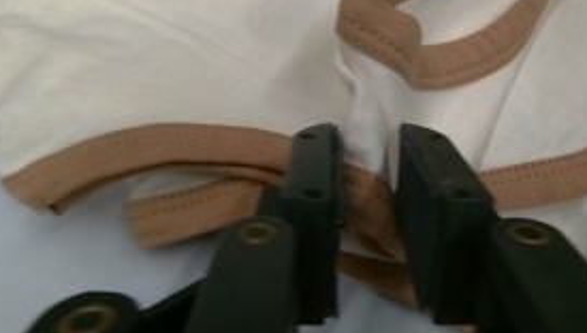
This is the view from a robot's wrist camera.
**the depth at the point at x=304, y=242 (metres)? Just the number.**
0.077

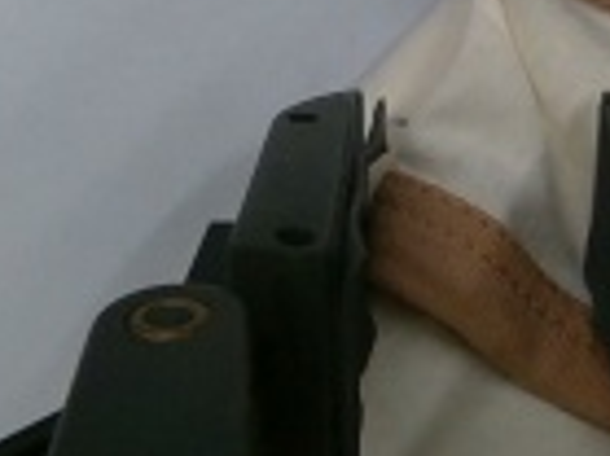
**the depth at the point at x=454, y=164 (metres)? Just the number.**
0.100

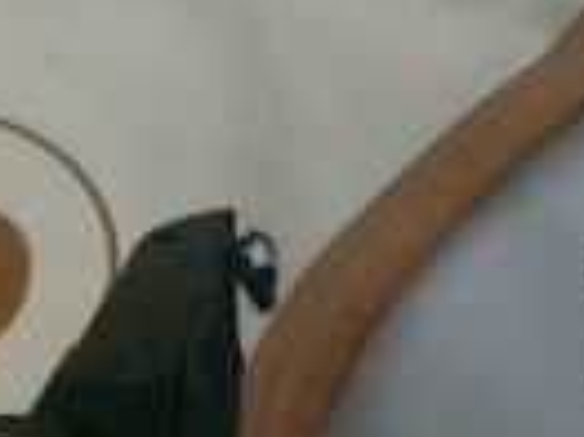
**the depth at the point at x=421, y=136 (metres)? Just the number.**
0.166

